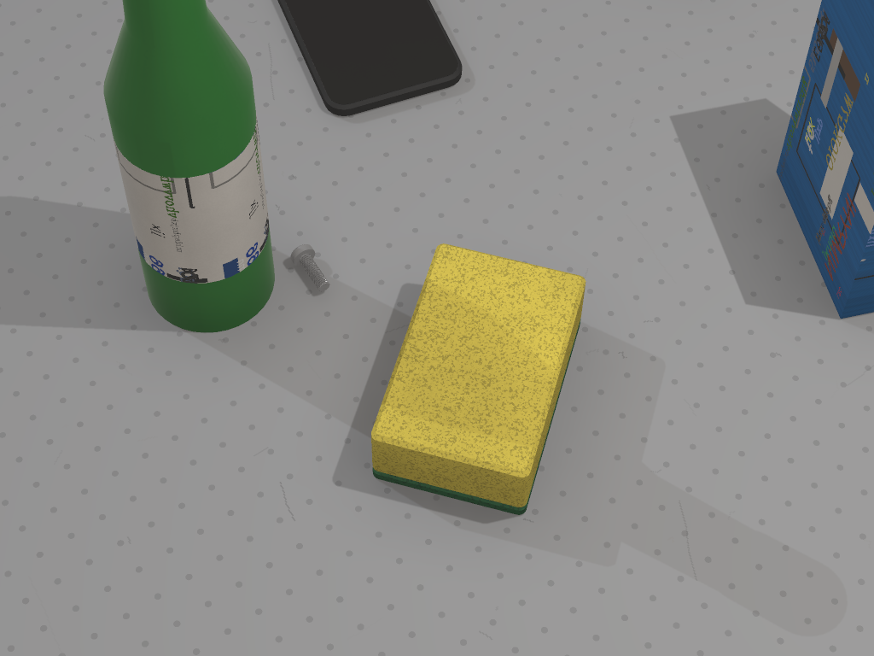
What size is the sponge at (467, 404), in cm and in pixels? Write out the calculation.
True span ≈ 11.1 cm
Edge pixels: (442, 494), (510, 259)
Span in pixels = √((510 − 442)² + (494 − 259)²) = 245 px
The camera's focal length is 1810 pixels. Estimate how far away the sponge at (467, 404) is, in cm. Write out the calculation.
Depth = focal length × true span / span in pixels = 1810 × 11.1 / 245 = 82.0 cm
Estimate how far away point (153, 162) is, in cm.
72.8
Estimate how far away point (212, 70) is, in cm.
70.5
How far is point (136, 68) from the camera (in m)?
0.699
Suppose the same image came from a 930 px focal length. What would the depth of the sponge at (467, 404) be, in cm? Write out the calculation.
Depth = focal length × true span / span in pixels = 930 × 11.1 / 245 = 42.1 cm
